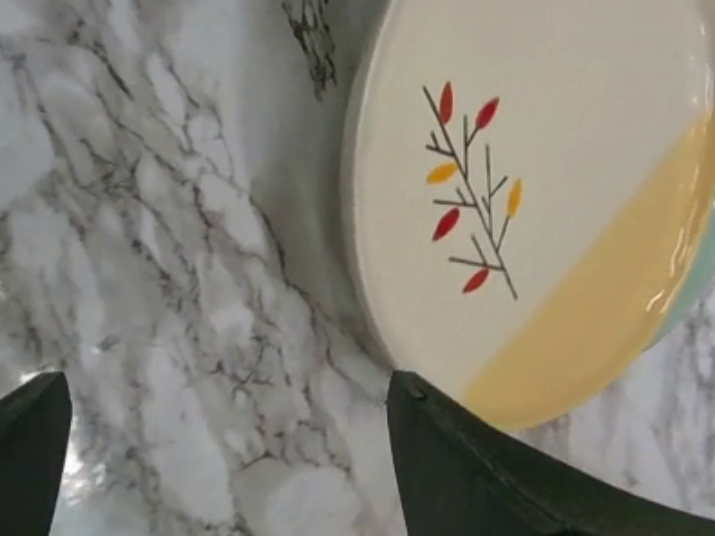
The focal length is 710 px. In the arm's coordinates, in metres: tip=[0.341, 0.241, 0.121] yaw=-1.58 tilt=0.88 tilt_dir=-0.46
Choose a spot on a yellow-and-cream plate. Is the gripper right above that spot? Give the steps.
Yellow-and-cream plate: at (540, 129)
Going straight down, the gripper lands at: (96, 327)
Offset right in the image ≈ 0.161 m
Offset up in the image ≈ 0.067 m
Image right, in the arm's axes = (cos(yaw), sin(yaw)) = (cos(-1.58), sin(-1.58)) = (-0.009, -1.000)
Image up, in the arm's axes = (-sin(yaw), cos(yaw)) = (1.000, -0.009)
Move = offset right · image right + offset up · image up = 0.161 · (-0.009, -1.000) + 0.067 · (1.000, -0.009) = (0.066, -0.162) m
Goal = tip + move = (0.341, 0.241) + (0.066, -0.162) = (0.407, 0.079) m
Distance to move = √(0.066² + (-0.162)²) = 0.175 m
Lined up (within 0.02 m)? 0.175 ≥ 0.02, so no
